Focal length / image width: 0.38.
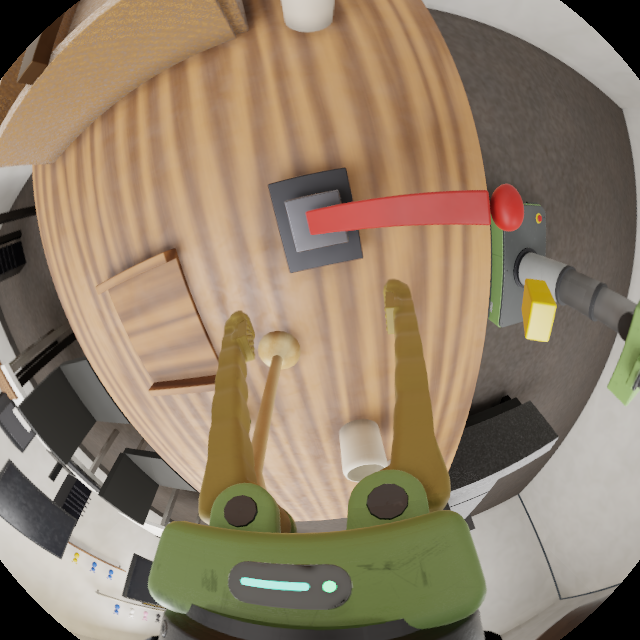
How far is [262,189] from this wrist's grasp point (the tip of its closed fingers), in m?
0.205

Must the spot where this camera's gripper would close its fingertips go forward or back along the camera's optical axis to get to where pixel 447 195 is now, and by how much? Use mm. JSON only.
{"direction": "back", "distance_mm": 42}

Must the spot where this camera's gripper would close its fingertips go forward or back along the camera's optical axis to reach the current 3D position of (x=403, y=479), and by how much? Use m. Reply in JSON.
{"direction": "back", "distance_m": 0.128}

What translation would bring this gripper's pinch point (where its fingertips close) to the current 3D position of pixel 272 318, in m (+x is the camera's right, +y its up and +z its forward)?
(-0.069, -0.005, 0.183)

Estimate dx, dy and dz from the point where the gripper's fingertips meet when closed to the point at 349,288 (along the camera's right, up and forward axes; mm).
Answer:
(44, 37, 165)

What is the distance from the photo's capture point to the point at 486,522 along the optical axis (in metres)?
3.046

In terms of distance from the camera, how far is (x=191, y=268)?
12.53 inches

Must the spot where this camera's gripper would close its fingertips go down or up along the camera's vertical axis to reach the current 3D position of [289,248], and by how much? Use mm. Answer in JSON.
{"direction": "up", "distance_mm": 75}

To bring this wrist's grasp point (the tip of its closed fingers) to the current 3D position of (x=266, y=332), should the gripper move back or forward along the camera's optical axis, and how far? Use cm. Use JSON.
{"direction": "forward", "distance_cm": 19.3}

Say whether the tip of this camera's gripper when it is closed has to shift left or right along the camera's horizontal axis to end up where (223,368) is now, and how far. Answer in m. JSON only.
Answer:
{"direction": "left", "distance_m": 0.045}

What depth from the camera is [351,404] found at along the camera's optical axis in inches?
17.15

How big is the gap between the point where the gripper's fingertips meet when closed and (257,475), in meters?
0.151

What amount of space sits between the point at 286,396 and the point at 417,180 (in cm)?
41.1

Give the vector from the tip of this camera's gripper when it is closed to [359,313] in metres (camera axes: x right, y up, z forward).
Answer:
(0.061, 0.002, 0.181)

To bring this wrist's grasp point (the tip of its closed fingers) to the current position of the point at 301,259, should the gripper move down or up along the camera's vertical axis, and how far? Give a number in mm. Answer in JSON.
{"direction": "up", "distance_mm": 63}

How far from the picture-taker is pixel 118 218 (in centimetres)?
27.3

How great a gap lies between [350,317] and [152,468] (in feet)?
5.411

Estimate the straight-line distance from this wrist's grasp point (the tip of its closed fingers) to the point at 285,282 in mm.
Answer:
172

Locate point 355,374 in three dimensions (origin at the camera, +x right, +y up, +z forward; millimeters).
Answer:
(61, -94, 404)

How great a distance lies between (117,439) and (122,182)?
289.6 cm
